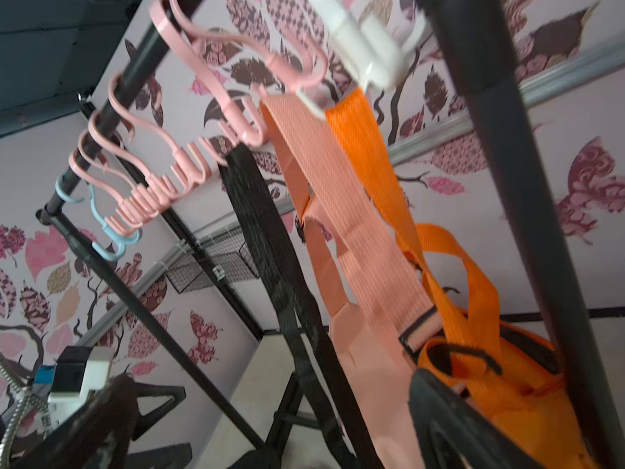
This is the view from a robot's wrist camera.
> the depth at pixel column 26, row 232, in mm? Format: JSON
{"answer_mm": 595}
> How far is pixel column 106, row 336 from where the picture was taken, in mm? Format: JSON
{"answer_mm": 689}
> which is nearer, pixel column 258, row 337 or pixel column 284, row 391
Format: JSON
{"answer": "pixel column 284, row 391"}
> Tell me the distance from the camera to pixel column 88, row 391. Give it in mm. Format: JSON
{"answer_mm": 241}
> Which one is less deep in the scene, pixel column 1, row 227 or pixel column 143, row 425? Format: JSON
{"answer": "pixel column 143, row 425"}
> distance from pixel column 143, row 425 to pixel column 258, row 337, in mm? Format: JSON
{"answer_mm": 761}
> How far is pixel column 106, row 336 from pixel column 1, row 227, in mm? Format: JSON
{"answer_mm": 347}
